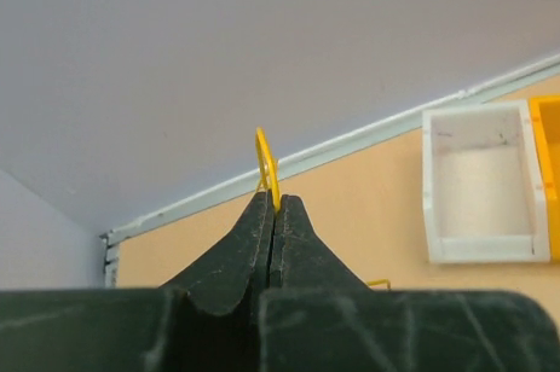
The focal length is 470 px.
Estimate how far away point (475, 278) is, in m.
0.521
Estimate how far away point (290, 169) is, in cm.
71.4
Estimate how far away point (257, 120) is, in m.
0.663
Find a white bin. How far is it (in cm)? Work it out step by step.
Location: (483, 185)
Opposite edges: (475, 106), (489, 261)
Apparent size = √((489 − 475)² + (261 − 106)²) = 156 px
Actual size ≈ 18.3 cm
Distance from the camera = focal length × actual size / apparent size = 470 × 18.3 / 156 = 55.1 cm
